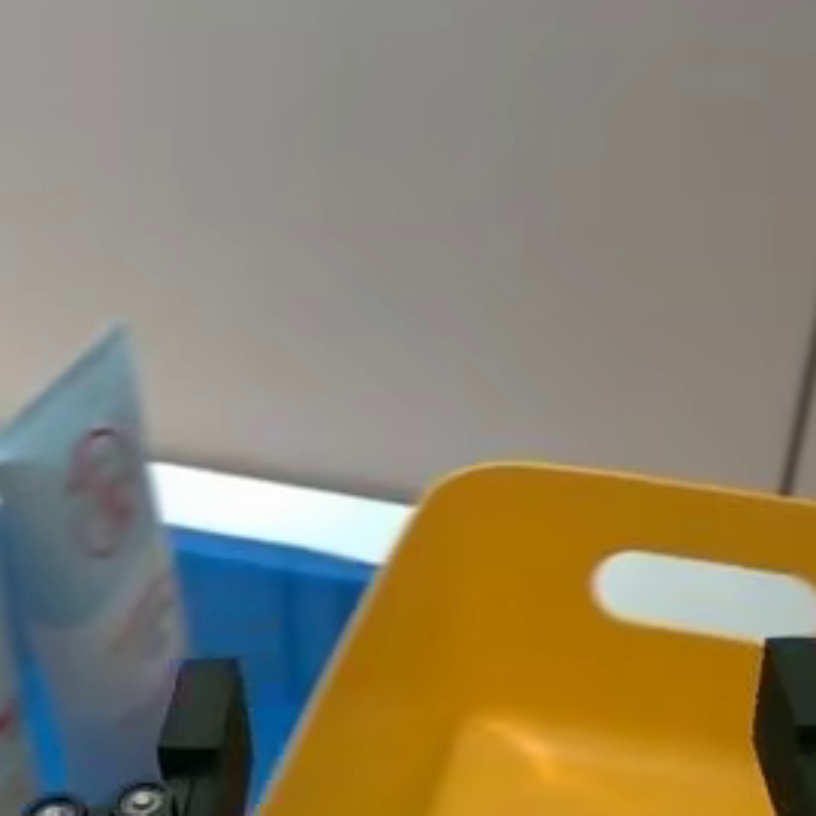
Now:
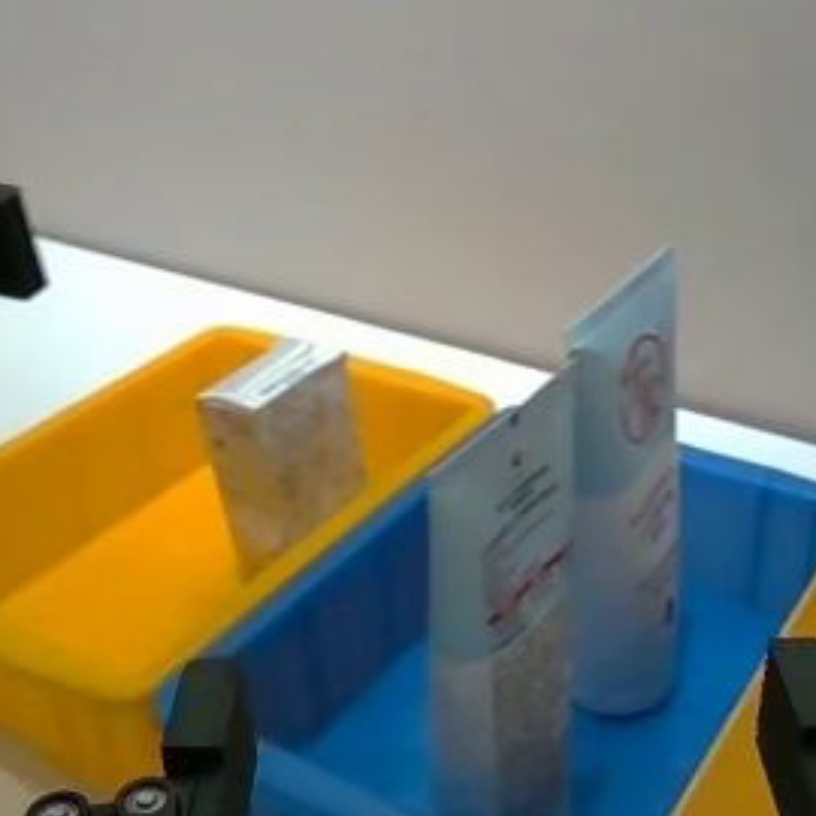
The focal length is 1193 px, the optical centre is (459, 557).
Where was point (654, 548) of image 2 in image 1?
[153, 667]
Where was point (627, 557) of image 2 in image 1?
[117, 688]
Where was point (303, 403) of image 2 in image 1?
out of view
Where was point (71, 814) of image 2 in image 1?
on the gripper
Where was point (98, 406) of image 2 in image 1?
out of view
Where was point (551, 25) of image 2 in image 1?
out of view
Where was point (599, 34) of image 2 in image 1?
[41, 66]
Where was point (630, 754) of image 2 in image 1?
out of view
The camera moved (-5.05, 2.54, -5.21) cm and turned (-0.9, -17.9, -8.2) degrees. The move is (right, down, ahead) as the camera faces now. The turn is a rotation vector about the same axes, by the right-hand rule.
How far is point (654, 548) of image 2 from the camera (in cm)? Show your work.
Match in image 1: (153, 667)
Lens distortion: small
With the camera's turn undone = (153, 667) rotated by (0.9, 17.9, 8.2) degrees = (520, 628)
Parallax in x = 520 - 654 = -134 px
Pixels from centre = 520 - 459 = 61 px
Depth = (focal length · move right - pixels from centre · move ahead) / parallax = (1193 · (-5.05) - 61 · (-5.21)) / (-134) = (-6024.65 - (-317.81)) / (-134) = -5706.84 / (-134) = 42.6 cm
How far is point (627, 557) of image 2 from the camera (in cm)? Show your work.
Match in image 1: (117, 688)
Lens distortion: small
With the camera's turn undone = (117, 688) rotated by (0.9, 17.9, 8.2) degrees = (485, 642)
Parallax in x = 485 - 627 = -142 px
Pixels from centre = 485 - 459 = 26 px
Depth = (focal length · move right - pixels from centre · move ahead) / parallax = (1193 · (-5.05) - 26 · (-5.21)) / (-142) = (-6024.65 - (-135.46)) / (-142) = -5889.19 / (-142) = 41.5 cm
